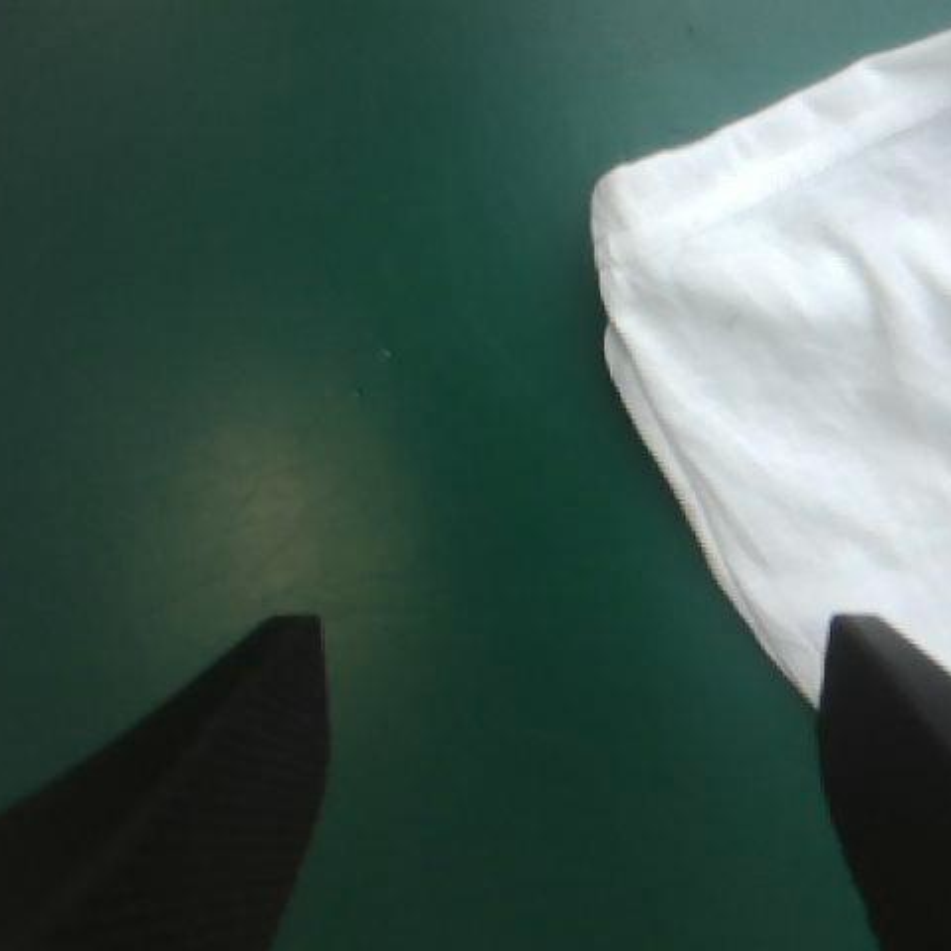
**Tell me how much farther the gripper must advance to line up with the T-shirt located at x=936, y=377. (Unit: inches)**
5

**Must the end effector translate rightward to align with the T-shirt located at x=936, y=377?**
yes

